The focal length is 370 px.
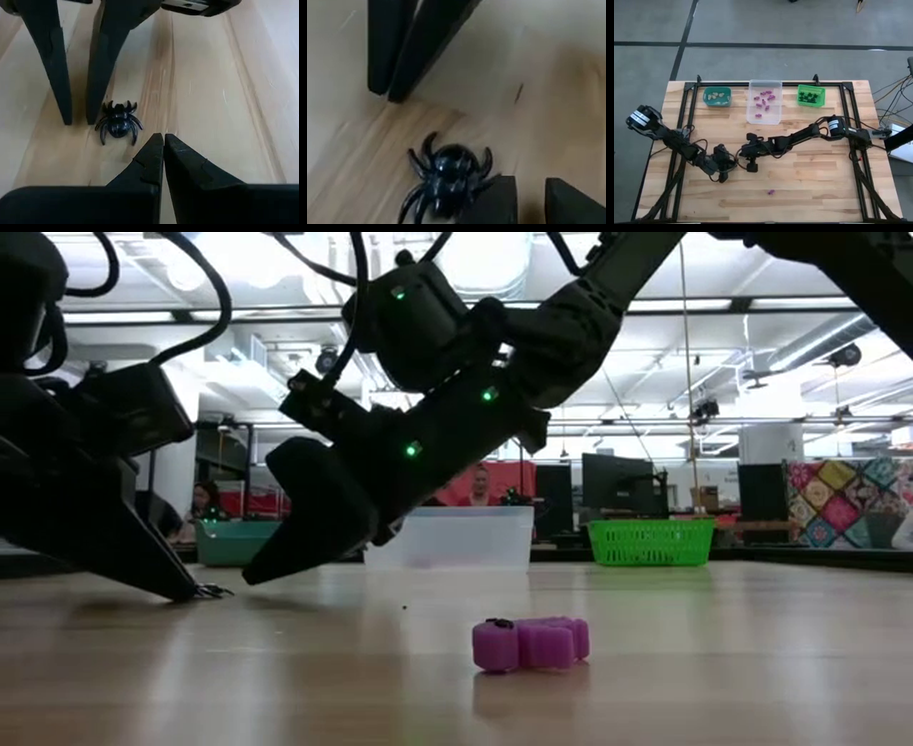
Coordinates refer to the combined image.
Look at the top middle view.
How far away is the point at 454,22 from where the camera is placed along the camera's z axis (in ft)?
0.32

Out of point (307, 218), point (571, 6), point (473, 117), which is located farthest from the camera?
point (571, 6)

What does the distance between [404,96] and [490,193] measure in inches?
1.43

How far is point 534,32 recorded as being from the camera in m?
0.14

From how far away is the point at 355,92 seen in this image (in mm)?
112

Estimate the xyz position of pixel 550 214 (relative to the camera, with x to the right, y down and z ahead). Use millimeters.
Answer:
(24, 26, 92)

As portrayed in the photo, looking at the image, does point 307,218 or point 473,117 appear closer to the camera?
point 307,218

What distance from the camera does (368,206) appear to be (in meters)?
0.10

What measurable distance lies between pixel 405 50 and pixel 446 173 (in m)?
0.04

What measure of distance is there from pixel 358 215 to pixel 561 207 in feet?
0.16

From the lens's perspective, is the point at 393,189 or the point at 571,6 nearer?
the point at 393,189

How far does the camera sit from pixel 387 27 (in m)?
0.10

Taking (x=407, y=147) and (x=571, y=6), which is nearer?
(x=407, y=147)

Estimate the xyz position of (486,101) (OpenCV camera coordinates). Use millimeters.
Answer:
(10, -3, 117)

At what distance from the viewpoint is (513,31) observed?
0.14 metres

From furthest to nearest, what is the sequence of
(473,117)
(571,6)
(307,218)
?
(571,6) > (473,117) > (307,218)

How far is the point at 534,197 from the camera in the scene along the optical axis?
0.342 ft

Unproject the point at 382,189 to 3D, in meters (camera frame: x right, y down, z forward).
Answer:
(-0.019, 0.020, 0.099)

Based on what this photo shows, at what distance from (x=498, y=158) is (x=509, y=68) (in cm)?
3.4

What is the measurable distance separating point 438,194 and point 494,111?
0.03m

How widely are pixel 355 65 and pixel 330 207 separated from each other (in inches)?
1.70

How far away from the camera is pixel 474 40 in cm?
12.9

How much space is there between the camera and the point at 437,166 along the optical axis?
10.3 centimetres
